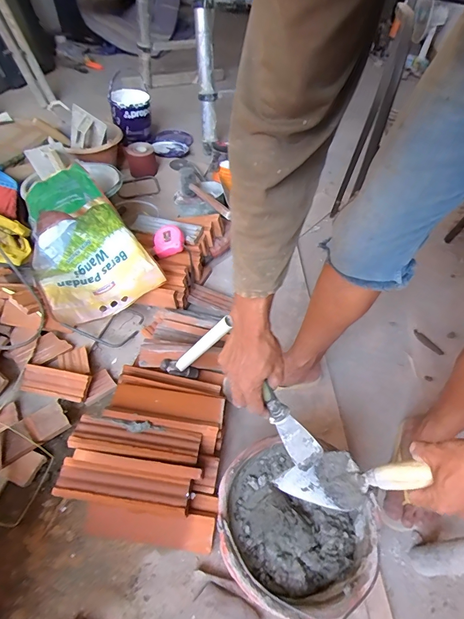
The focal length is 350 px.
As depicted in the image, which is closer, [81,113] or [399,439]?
[399,439]

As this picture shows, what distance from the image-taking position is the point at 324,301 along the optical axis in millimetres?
696

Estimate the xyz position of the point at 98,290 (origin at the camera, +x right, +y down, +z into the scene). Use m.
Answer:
(-0.340, -0.048, 0.887)

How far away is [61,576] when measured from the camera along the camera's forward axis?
584mm

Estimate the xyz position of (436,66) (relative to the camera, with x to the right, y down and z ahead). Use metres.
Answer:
(0.256, -0.304, 0.435)

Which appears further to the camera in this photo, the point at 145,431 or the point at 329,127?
the point at 145,431

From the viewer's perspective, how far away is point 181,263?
969mm

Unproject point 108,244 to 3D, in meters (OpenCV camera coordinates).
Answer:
(-0.314, -0.165, 0.885)

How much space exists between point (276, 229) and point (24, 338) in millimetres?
741

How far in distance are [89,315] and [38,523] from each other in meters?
0.43

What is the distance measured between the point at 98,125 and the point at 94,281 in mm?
578

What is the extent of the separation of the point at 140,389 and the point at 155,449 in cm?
14.9

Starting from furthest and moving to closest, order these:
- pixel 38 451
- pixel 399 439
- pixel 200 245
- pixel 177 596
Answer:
pixel 200 245
pixel 399 439
pixel 38 451
pixel 177 596

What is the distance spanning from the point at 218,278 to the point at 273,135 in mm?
721

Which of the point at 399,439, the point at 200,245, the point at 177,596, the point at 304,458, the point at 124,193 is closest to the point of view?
the point at 304,458

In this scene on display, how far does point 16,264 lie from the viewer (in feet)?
3.08

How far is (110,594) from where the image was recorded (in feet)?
1.90

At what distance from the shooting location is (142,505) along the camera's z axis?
0.61m

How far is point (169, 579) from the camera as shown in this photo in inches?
23.56

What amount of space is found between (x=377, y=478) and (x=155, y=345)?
20.38 inches

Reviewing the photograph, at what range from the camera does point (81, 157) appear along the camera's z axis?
1.14 meters

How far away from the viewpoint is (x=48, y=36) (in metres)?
1.96
